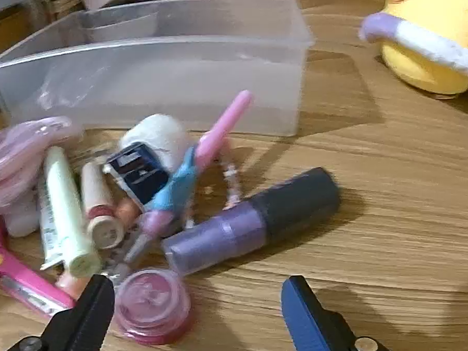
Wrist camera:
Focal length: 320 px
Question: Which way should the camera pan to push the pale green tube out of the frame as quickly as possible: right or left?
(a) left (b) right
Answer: b

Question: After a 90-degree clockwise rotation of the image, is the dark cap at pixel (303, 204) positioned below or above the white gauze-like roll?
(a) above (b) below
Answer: b

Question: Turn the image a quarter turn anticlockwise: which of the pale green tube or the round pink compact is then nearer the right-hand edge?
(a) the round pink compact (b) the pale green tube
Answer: a

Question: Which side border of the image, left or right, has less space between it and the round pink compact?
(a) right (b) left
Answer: b

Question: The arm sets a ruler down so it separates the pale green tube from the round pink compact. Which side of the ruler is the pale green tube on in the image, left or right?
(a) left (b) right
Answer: a

